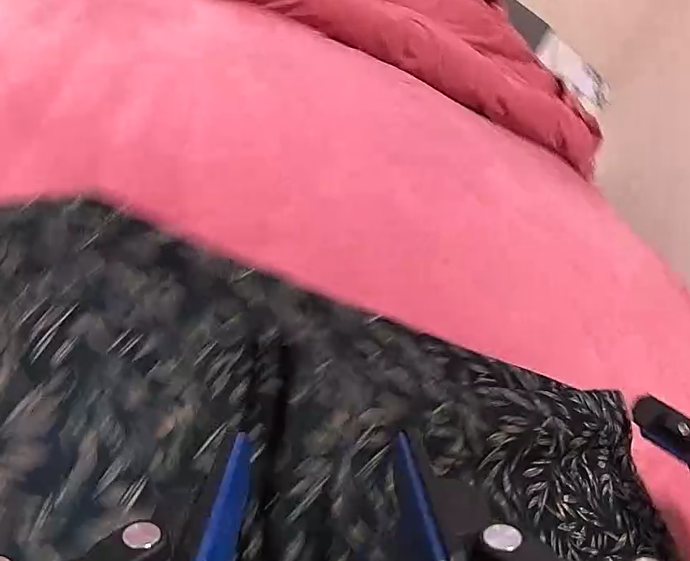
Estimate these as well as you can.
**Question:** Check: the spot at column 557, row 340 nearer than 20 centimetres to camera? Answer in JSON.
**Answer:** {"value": false}

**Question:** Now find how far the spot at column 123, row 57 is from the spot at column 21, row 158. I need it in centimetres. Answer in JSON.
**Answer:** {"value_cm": 20.6}

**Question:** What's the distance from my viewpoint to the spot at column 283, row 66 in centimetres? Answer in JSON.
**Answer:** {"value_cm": 54.9}

